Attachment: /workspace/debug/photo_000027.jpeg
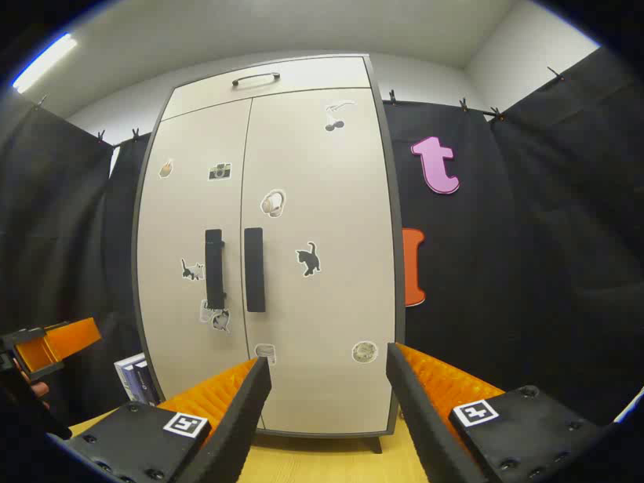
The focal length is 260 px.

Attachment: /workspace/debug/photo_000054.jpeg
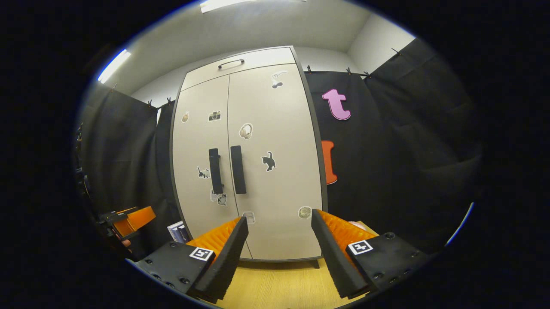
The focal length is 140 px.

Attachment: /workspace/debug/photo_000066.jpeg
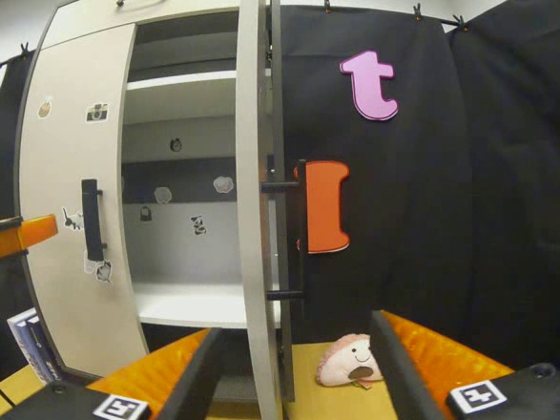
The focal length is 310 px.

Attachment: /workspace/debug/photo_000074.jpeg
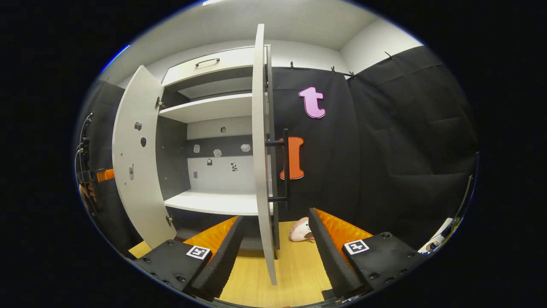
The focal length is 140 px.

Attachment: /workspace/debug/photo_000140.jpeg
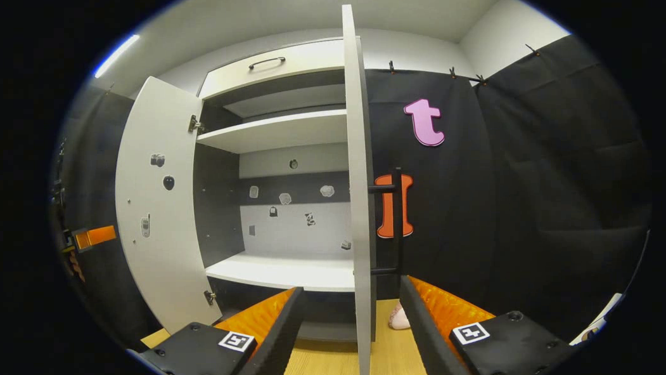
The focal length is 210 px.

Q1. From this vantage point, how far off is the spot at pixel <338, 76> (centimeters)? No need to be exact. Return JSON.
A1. {"answer_cm": 50}

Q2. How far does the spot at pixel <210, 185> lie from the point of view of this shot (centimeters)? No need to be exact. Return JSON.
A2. {"answer_cm": 60}

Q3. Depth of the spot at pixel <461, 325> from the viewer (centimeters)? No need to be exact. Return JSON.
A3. {"answer_cm": 6}

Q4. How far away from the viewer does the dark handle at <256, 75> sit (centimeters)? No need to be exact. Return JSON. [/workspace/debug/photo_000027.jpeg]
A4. {"answer_cm": 46}

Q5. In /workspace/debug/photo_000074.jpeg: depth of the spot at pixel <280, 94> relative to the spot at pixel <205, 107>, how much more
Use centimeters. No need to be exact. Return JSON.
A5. {"answer_cm": 46}

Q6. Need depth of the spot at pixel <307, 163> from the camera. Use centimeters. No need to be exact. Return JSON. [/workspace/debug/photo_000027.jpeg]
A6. {"answer_cm": 42}

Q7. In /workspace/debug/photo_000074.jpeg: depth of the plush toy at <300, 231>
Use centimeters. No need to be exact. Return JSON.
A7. {"answer_cm": 65}

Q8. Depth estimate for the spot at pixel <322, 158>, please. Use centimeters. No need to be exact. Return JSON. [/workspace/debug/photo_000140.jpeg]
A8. {"answer_cm": 76}

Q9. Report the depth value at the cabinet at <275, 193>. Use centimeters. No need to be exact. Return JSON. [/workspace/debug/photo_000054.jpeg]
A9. {"answer_cm": 38}

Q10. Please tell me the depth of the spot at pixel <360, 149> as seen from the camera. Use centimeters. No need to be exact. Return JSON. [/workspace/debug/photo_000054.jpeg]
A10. {"answer_cm": 83}

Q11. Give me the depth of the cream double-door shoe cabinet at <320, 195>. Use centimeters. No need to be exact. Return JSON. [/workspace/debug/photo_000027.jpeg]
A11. {"answer_cm": 41}

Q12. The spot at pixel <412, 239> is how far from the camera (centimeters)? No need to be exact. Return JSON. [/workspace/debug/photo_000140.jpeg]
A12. {"answer_cm": 88}

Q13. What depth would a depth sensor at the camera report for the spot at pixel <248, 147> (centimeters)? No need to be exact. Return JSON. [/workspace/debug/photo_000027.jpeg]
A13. {"answer_cm": 44}

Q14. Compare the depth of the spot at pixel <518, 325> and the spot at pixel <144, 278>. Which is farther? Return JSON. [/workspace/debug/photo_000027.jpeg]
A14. {"answer": "spot at pixel <518, 325>"}

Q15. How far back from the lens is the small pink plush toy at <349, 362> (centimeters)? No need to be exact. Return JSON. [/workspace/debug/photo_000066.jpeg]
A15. {"answer_cm": 68}

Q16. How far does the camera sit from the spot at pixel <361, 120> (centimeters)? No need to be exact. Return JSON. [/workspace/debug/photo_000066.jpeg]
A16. {"answer_cm": 94}

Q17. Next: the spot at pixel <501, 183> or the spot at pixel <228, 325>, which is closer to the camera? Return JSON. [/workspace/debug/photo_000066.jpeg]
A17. {"answer": "spot at pixel <228, 325>"}

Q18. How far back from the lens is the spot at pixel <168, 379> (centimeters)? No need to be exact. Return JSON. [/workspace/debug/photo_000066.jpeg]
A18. {"answer_cm": 9}

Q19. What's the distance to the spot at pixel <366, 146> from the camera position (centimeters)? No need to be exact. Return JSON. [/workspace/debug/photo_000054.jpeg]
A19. {"answer_cm": 82}

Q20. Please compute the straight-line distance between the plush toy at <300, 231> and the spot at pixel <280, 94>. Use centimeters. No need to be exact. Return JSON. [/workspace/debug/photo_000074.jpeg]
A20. {"answer_cm": 104}

